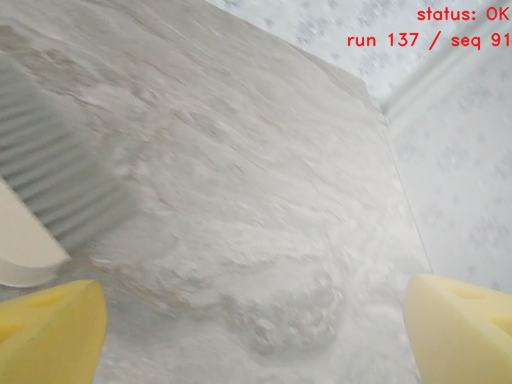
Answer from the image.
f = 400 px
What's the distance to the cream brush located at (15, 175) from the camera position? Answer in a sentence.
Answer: Measured from the camera, the cream brush located at (15, 175) is 25.1 centimeters away.
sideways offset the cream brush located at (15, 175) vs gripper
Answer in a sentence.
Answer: The horizontal offset in the image from the tool tip to the cream brush located at (15, 175) is 15.0 centimeters left.
